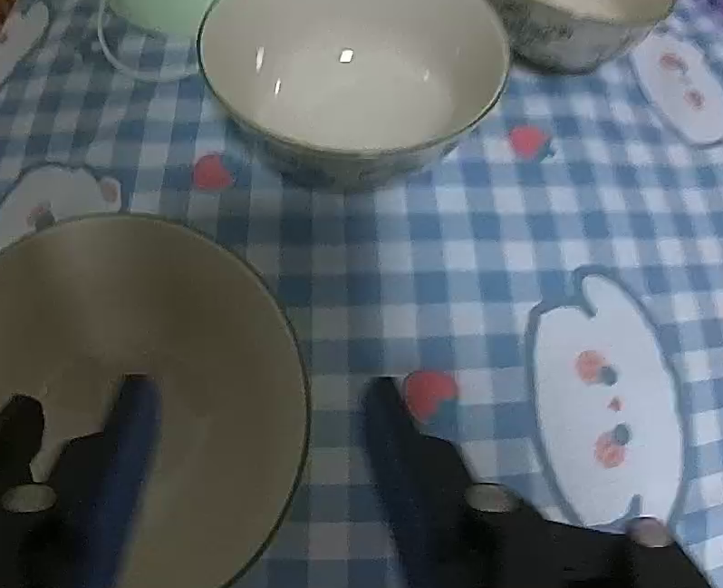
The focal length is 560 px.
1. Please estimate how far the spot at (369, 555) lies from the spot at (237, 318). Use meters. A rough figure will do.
0.11 meters
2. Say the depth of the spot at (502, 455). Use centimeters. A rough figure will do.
21 centimeters
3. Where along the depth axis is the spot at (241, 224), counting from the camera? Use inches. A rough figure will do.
10 inches
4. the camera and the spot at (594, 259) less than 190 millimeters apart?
no
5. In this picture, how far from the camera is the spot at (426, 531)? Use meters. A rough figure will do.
0.08 meters
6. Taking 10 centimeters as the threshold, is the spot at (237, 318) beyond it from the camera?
yes
